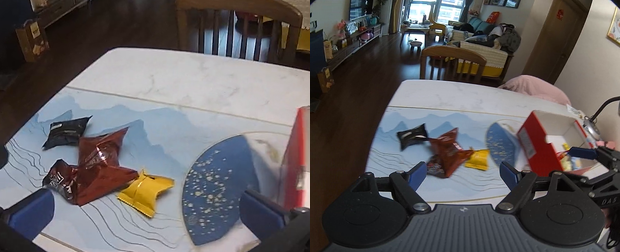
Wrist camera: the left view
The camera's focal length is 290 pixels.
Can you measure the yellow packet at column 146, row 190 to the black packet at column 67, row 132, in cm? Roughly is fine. ~17 centimetres
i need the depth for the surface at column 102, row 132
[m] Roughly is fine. ~0.47 metres
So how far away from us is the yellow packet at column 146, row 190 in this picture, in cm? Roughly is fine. ~35 centimetres
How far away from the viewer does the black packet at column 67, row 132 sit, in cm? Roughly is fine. ~43 centimetres
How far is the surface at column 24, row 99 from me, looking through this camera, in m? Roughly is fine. ~1.86 metres
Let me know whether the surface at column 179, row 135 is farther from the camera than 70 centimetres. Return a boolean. false
